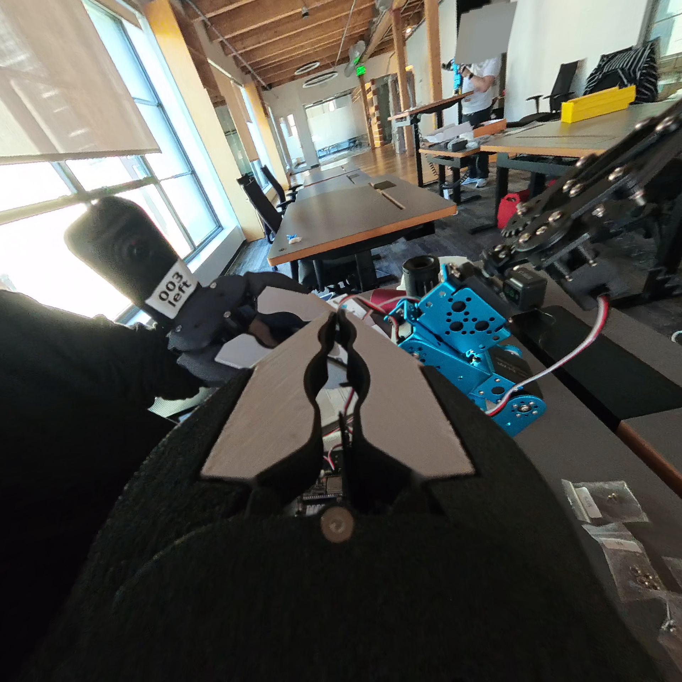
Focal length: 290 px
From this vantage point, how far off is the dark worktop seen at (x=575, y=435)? 356 mm
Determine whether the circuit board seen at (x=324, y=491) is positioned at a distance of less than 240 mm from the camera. No
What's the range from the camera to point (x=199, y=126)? 3903 mm
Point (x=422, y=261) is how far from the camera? 457 mm
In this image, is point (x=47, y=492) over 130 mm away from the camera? Yes
